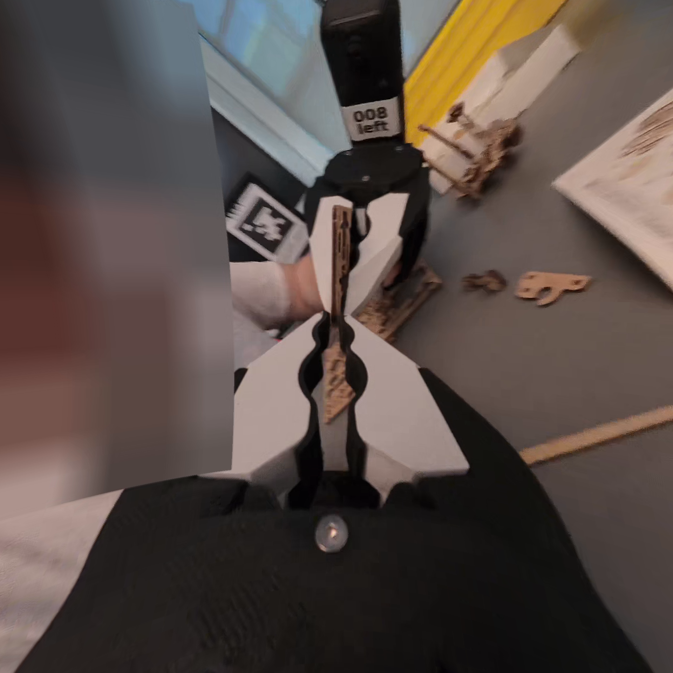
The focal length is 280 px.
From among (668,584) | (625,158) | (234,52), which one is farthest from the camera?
(234,52)

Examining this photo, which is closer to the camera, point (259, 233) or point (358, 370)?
point (358, 370)

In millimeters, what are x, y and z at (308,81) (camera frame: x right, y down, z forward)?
(-232, -2122, 2353)

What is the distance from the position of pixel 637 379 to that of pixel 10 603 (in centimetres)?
38.0

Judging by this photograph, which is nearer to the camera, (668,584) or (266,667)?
(266,667)

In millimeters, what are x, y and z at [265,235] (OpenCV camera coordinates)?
(-247, -350, 978)

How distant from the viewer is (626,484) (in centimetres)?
9.9

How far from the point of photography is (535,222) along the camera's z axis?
0.206 m

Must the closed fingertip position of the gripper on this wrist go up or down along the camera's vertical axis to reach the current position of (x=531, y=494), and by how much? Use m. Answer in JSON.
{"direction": "down", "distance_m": 0.047}

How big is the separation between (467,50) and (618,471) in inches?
22.39

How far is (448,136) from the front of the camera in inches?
19.00

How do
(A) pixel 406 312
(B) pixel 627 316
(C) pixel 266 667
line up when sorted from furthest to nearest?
(A) pixel 406 312 > (B) pixel 627 316 > (C) pixel 266 667

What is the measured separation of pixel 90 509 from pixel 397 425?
299 millimetres

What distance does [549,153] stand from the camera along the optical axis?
237 millimetres

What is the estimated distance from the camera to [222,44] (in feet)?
7.464

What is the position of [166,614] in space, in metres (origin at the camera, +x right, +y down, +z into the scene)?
(-0.025, 0.041, 0.041)

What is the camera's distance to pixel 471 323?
8.06 inches

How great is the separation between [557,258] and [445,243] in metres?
0.140

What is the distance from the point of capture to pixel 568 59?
0.937ft

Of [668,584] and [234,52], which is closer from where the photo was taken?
[668,584]

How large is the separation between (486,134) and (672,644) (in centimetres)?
33.3

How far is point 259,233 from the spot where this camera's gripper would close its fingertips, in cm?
92.3

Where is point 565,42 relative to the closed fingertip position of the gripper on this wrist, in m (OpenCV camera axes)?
(0.227, -0.276, 0.125)

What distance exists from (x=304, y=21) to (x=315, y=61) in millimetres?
229

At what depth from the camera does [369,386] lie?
0.286 feet

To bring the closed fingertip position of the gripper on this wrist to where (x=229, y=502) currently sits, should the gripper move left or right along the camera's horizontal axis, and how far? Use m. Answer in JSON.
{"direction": "left", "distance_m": 0.021}

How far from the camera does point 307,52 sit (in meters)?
2.237
